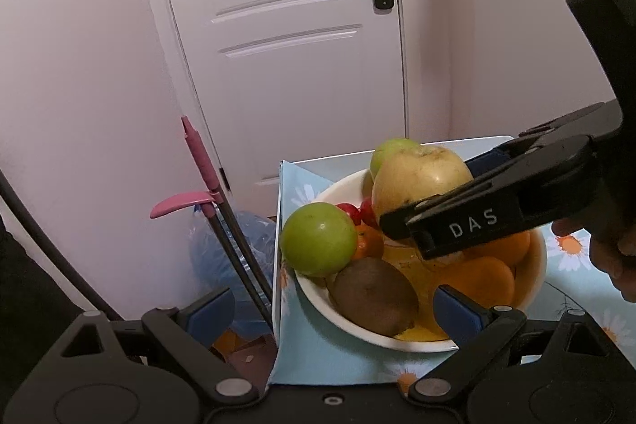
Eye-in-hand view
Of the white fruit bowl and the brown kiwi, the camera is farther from the white fruit bowl.
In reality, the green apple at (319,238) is 50 mm wide.
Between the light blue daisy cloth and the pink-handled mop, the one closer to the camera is the light blue daisy cloth.
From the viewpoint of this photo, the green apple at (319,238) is 217 mm away.
